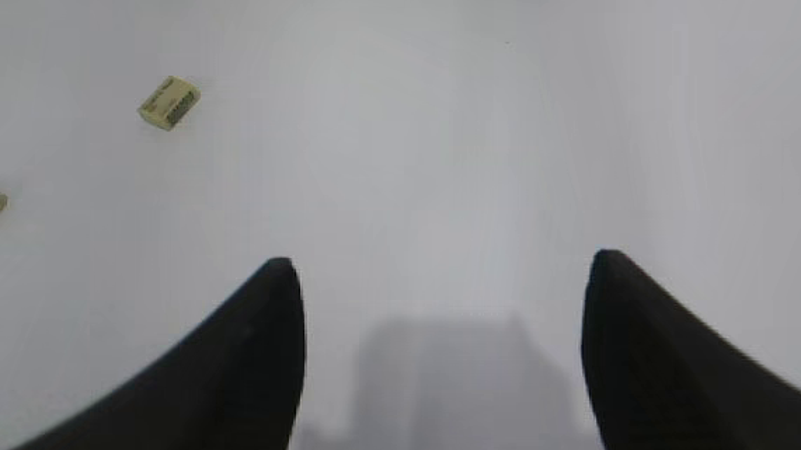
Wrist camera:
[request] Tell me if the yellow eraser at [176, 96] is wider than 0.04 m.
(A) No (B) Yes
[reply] A
